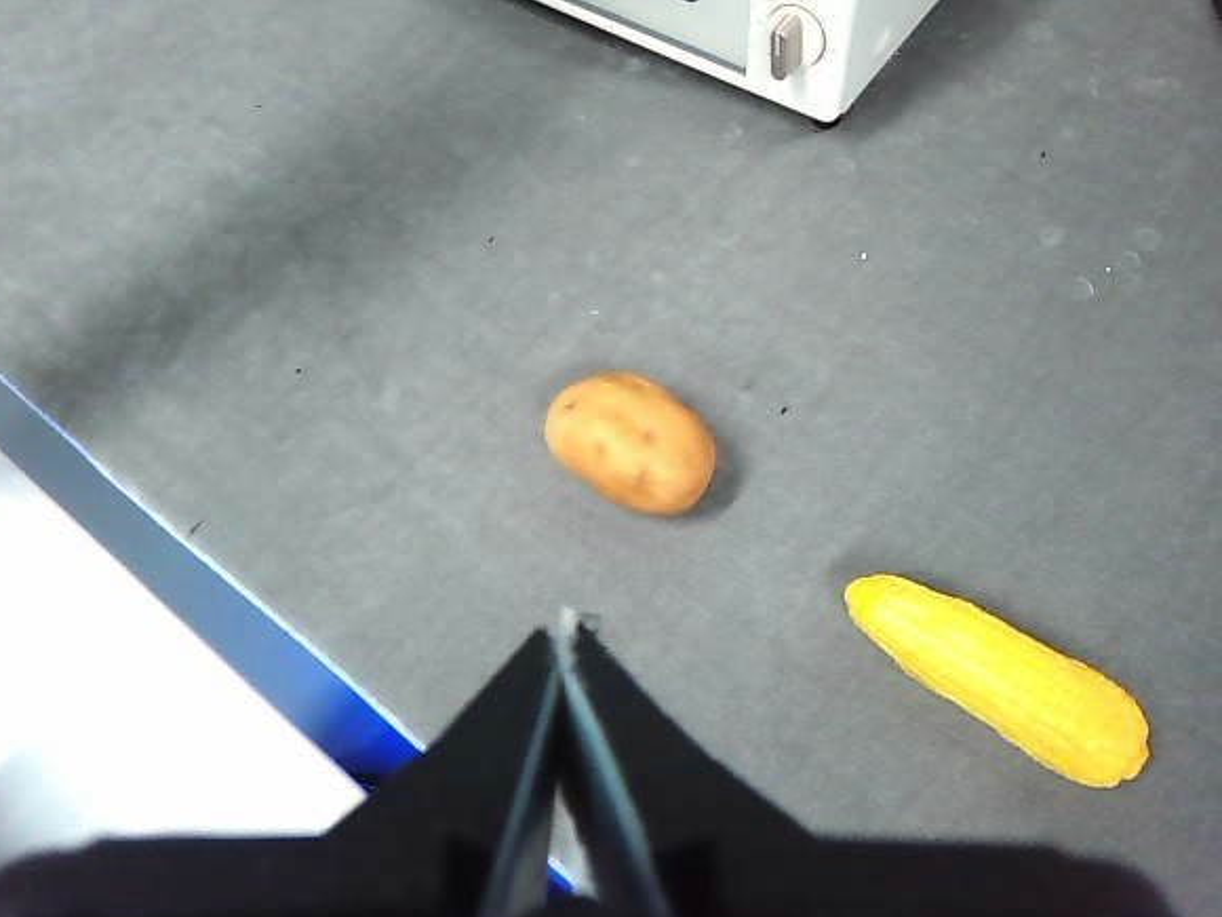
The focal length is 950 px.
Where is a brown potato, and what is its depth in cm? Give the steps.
Pixel: (633, 445)
Endpoints: (561, 390), (706, 492)
Span in the image = sqrt((706 - 561)**2 + (492 - 390)**2) = 177 px
Real span ~ 9.0 cm
Distance from the camera = focal length * real span / span in the image = 950 * 9.0 / 177 = 48.3 cm
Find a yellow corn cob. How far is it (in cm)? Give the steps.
Pixel: (995, 677)
Endpoints: (970, 715), (1025, 632)
Span in the image = sqrt((1025 - 970)**2 + (715 - 632)**2) = 100 px
Real span ~ 4.3 cm
Distance from the camera = focal length * real span / span in the image = 950 * 4.3 / 100 = 40.9 cm
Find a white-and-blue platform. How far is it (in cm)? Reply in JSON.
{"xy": [64, 660], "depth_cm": 48.9}
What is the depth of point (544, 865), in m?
0.11
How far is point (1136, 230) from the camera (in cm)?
54.4
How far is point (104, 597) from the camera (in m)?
0.51
